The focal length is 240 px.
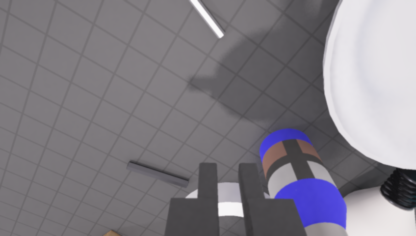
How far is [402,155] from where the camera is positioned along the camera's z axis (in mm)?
166

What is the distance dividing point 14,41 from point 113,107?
0.264ft

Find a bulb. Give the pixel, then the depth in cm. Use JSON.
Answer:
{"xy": [384, 207], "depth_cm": 19.2}

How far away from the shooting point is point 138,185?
0.241 meters

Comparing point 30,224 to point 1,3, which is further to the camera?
point 30,224

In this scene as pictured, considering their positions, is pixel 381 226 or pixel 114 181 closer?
pixel 381 226

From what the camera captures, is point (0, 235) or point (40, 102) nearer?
point (40, 102)

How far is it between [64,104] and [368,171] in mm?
272

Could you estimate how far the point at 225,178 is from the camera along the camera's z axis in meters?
0.233

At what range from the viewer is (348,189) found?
0.235 m

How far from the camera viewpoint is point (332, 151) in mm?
213

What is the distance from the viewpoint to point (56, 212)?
265mm

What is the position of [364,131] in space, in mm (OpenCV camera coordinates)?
(109, 9, 168)

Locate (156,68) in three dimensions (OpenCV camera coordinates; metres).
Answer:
(-0.038, -0.037, 0.180)

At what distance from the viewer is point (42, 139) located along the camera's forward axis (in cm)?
21.6

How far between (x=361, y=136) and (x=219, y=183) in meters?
0.127

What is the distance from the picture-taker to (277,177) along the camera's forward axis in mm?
168

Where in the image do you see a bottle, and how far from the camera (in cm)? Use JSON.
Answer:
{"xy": [303, 181], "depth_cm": 15.1}

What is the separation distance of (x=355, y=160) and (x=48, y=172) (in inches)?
11.37
